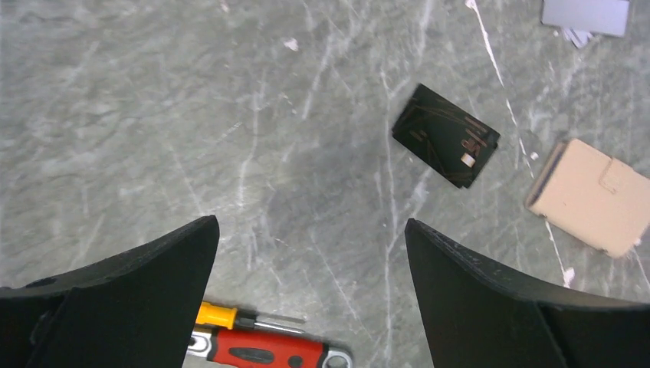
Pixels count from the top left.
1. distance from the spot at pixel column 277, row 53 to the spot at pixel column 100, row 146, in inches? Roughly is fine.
7 in
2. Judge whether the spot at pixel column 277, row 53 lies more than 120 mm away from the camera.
Yes
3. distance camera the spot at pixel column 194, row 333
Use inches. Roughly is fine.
12 in
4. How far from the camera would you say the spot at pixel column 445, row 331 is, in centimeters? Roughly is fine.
10 cm
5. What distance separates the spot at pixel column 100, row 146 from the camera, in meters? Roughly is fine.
0.30 m
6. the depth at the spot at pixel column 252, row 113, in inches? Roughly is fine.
12 in
